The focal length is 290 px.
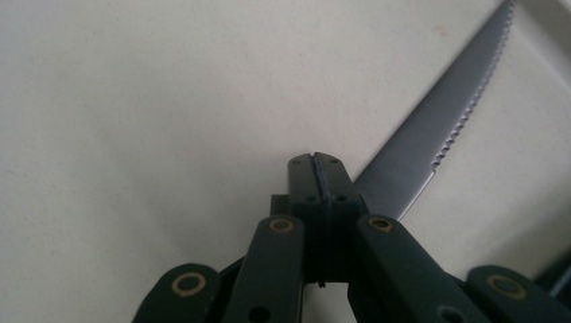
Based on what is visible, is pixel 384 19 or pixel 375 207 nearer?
pixel 375 207

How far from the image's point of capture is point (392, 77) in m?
0.114

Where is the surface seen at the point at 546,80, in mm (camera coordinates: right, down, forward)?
(96, -30, 107)

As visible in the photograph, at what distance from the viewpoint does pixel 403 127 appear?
0.112 m

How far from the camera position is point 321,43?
0.117m

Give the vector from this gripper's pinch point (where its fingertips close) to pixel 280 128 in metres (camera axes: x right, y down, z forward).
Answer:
(-0.011, -0.020, 0.005)

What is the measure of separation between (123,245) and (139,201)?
19mm

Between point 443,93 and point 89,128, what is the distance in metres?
0.145

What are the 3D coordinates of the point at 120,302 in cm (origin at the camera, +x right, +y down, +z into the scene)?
(-6.7, 5.8, 11.8)

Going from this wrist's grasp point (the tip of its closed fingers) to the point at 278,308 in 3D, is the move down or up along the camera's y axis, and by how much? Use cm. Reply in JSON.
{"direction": "down", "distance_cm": 1.8}

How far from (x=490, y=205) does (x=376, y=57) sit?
0.230ft

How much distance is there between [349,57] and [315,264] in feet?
0.263

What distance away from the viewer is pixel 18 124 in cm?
12.8

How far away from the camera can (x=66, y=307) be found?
0.120m

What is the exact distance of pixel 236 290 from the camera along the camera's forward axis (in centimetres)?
5.2

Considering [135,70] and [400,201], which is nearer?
[400,201]

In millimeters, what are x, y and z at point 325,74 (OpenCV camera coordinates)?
(16, -34, 116)

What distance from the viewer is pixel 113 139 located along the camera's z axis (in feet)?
0.405

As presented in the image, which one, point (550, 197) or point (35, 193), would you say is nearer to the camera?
point (550, 197)

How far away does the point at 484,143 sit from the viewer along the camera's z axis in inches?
4.27

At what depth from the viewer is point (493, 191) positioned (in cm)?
10.7

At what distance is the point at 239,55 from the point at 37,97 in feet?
0.301

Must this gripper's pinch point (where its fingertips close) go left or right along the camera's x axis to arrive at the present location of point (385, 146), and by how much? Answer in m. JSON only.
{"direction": "right", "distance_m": 0.030}

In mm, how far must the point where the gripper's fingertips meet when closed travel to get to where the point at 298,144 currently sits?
14
